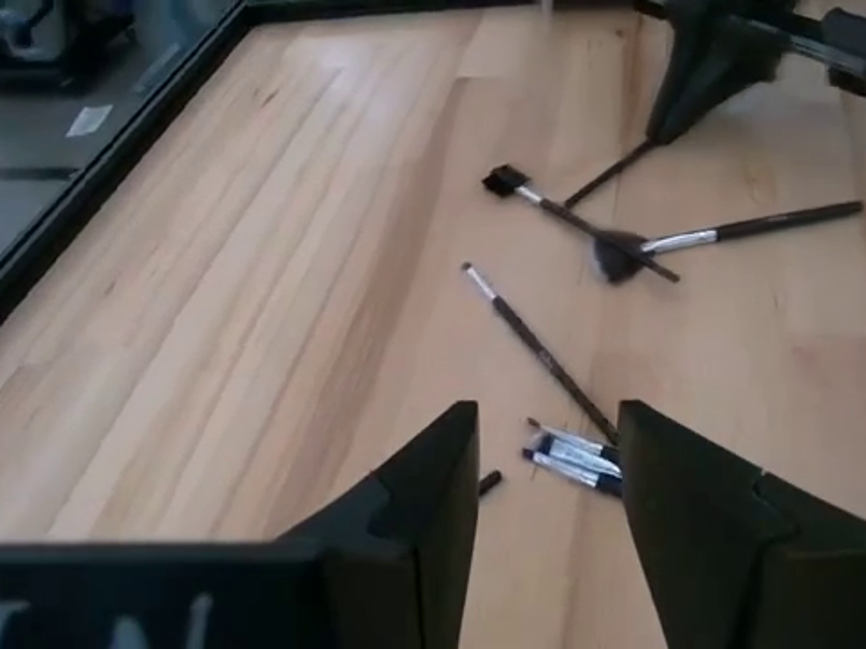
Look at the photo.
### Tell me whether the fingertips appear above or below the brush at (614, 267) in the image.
below

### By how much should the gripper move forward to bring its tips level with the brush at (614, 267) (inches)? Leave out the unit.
8.7

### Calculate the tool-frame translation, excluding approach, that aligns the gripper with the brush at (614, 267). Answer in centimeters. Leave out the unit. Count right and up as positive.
[+5.4, -2.3]

